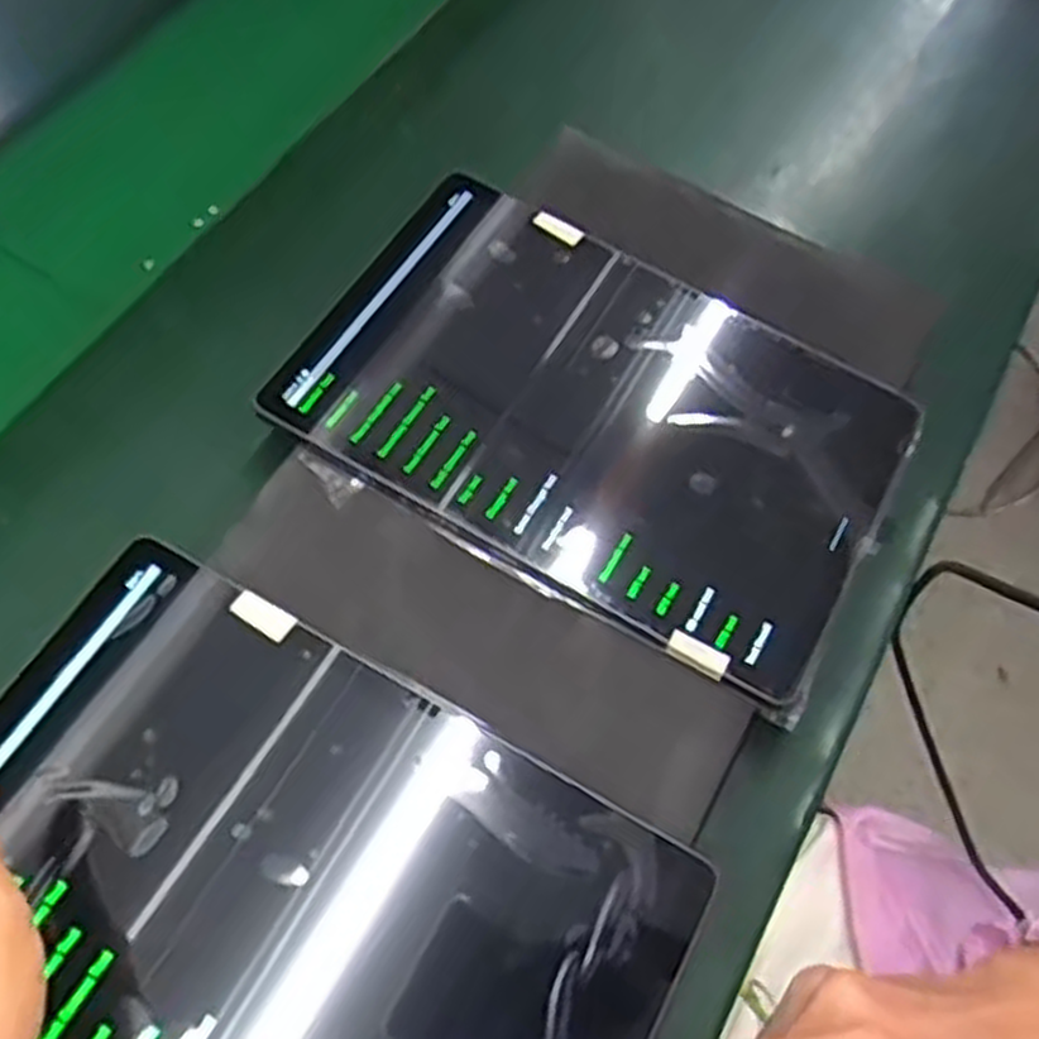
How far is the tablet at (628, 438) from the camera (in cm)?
44.7
